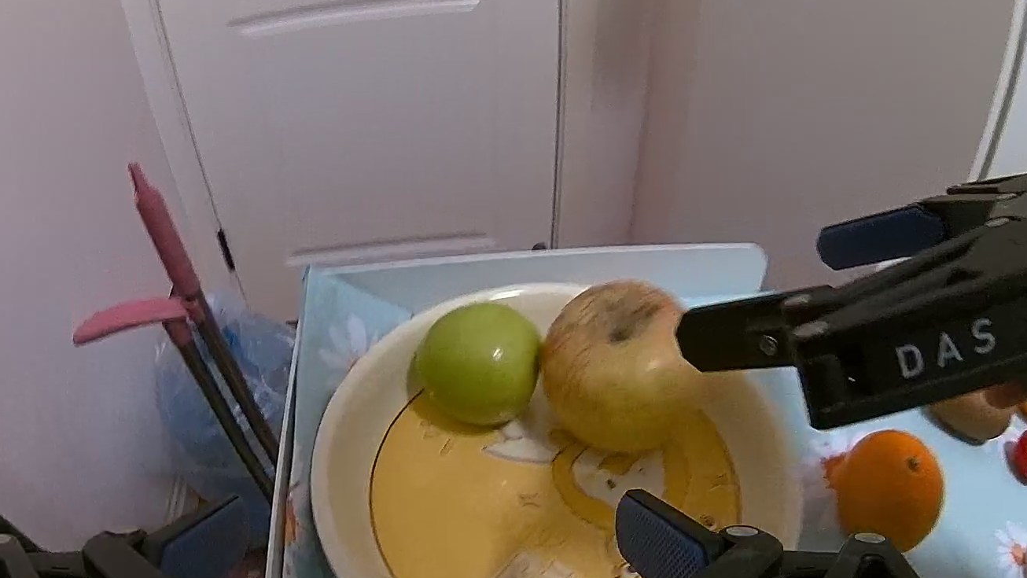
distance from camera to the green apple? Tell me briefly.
The camera is 24.1 cm from the green apple.
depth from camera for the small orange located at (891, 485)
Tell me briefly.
19.0 cm, roughly.
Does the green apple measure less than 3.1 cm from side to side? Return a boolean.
false
